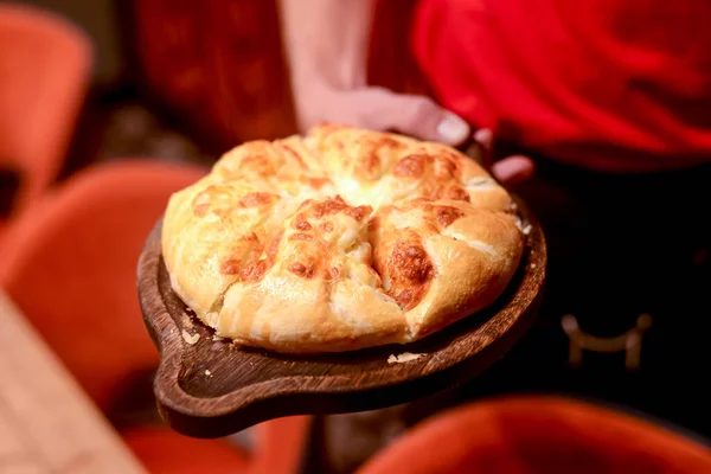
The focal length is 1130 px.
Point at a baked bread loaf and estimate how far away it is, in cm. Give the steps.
Pixel: (340, 242)
Opposite edges: (162, 249), (521, 235)
Size in pixels = √((521 - 162)² + (249 - 235)²) = 359 px
True size ≈ 23.5 cm
Depth = focal length × true size / size in pixels = 1130 × 23.5 / 359 = 74.0 cm
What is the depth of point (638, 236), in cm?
104.7
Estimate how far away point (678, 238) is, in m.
1.048
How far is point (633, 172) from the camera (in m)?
0.981
